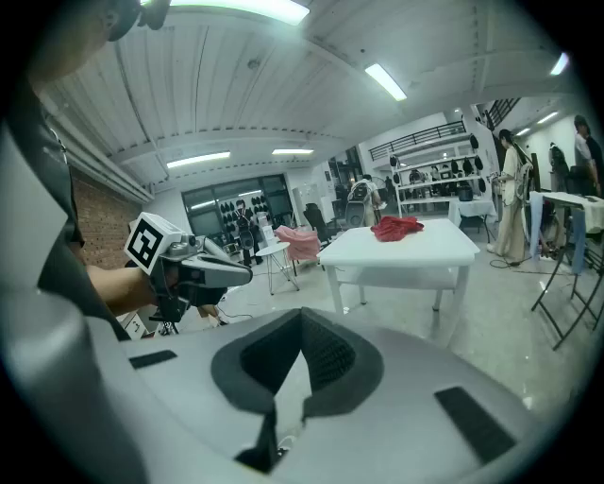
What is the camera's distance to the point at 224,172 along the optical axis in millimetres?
3769

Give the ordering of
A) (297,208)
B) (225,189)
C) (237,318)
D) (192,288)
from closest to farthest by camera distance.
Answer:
(192,288), (237,318), (225,189), (297,208)

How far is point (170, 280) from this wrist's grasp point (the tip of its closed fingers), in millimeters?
192

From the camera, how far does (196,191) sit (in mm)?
3618

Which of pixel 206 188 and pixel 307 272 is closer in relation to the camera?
pixel 307 272

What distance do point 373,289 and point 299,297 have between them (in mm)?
921

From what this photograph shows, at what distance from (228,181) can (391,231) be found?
4851 millimetres

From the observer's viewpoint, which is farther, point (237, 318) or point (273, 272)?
point (273, 272)

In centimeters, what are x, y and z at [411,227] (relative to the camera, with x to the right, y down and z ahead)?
(63.2, -7.4, 69.8)

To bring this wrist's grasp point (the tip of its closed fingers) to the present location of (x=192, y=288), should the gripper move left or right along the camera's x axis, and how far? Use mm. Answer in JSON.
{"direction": "left", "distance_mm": 161}

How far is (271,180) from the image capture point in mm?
4993

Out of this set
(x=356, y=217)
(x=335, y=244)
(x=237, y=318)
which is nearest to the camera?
(x=335, y=244)

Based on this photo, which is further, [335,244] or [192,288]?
[335,244]

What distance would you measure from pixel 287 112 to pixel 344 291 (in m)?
3.074

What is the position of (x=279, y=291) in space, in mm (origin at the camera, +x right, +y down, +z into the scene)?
(-318, 774, 2057)

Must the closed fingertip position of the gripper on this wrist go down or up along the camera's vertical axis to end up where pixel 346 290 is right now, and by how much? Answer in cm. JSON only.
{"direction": "down", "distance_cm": 56.2}

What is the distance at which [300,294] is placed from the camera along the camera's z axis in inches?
72.88

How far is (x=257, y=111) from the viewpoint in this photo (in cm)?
181.9

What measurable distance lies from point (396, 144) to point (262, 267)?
9725 millimetres

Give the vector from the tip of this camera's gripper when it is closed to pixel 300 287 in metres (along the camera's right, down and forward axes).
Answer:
(0.001, 0.642, 1.906)

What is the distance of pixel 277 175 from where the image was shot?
512.4 cm

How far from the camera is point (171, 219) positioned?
307.8 centimetres

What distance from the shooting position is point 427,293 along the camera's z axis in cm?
110.1

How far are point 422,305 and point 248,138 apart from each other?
3.571 meters

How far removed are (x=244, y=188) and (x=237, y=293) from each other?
139.50 inches

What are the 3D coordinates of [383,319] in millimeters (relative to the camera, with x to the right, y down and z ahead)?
(731, 698, 1063)

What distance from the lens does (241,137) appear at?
220.1cm
